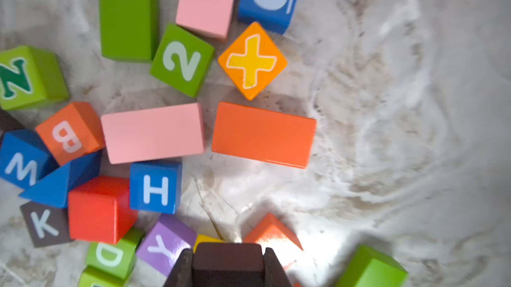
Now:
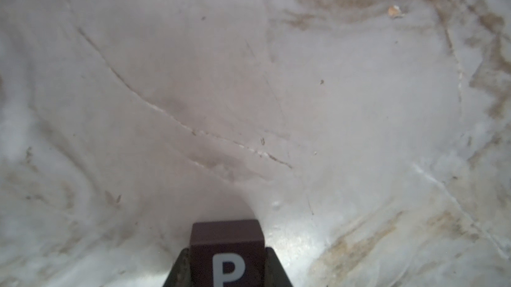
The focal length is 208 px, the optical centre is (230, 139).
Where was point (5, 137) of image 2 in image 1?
[425, 96]
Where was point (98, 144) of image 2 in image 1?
[476, 107]
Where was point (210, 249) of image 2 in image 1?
moved
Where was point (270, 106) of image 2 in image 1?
out of view
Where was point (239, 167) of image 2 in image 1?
out of view
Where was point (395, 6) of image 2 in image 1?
out of view
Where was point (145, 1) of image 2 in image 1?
out of view
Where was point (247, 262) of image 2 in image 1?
moved
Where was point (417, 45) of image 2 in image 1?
out of view
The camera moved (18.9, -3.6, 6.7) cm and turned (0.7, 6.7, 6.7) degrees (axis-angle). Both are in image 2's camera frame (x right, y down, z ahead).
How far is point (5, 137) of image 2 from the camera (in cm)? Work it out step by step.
In image 1: (425, 96)
Lens distortion: small
Without the rotation = (425, 96) rotated by (-0.7, -6.7, -6.7) degrees = (378, 83)
Parallax in x = 378 - 5 = 373 px
Pixels from centre = 378 - 230 = 148 px
Depth = (focal length · move right - pixels from centre · move ahead) / parallax = (208 · 18.9 - 148 · 6.7) / 373 = (3931.2 - 991.6) / 373 = 2939.6 / 373 = 7.9 cm
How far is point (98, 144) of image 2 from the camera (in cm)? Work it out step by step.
In image 1: (476, 107)
Lens distortion: small
Without the rotation = (476, 107) rotated by (-0.7, -6.7, -6.7) degrees = (420, 89)
Parallax in x = 420 - 98 = 322 px
Pixels from centre = 420 - 230 = 190 px
Depth = (focal length · move right - pixels from centre · move ahead) / parallax = (208 · 18.9 - 190 · 6.7) / 322 = (3931.2 - 1273) / 322 = 2658.2 / 322 = 8.3 cm
